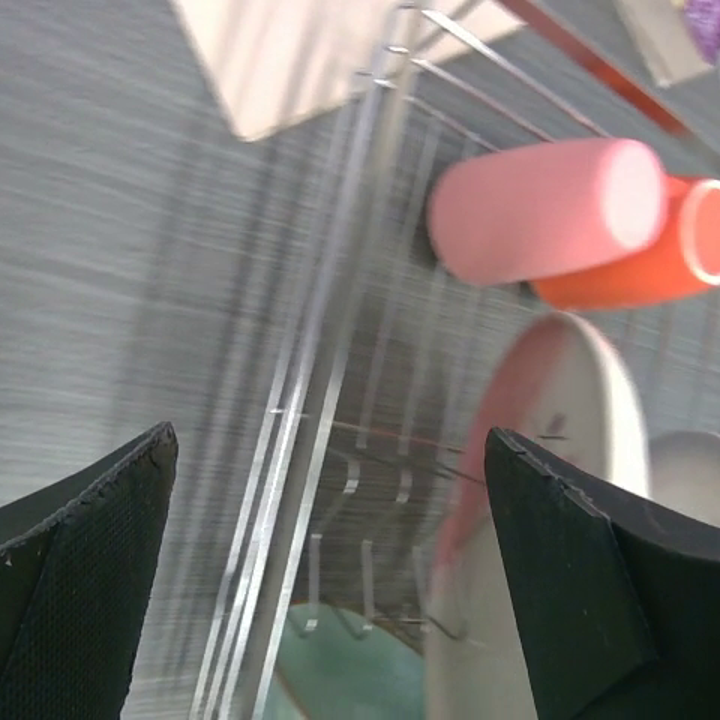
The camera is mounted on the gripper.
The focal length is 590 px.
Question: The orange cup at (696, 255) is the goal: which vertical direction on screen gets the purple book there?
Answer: down

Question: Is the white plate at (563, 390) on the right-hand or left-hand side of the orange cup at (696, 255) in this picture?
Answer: left

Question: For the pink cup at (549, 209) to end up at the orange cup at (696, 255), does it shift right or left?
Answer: right

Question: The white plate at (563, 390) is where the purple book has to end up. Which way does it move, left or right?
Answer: left

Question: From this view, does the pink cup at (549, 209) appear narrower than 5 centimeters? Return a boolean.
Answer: False

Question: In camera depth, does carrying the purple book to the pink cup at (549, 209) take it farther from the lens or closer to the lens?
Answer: closer

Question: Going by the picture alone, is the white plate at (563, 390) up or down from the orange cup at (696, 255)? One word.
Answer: down

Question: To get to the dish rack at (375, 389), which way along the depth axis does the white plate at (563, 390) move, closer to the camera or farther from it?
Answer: farther

